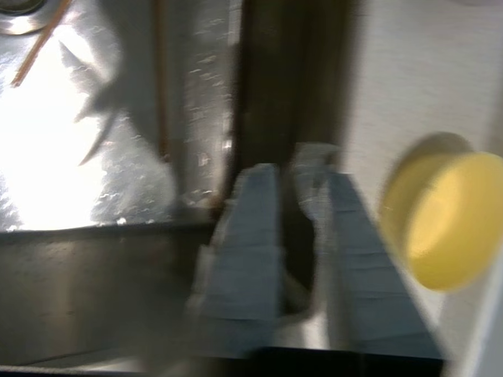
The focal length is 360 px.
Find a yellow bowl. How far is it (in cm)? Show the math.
Pixel: (454, 218)
Endpoints: (413, 277), (474, 151)
Size in pixels = √((474 - 413)² + (277 - 151)²) = 140 px
True size ≈ 12.5 cm
Depth = focal length · true size / size in pixels = 360 · 12.5 / 140 = 32.1 cm
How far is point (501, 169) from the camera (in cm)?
29.1
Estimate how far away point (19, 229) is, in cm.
37.4
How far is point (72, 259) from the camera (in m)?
0.368
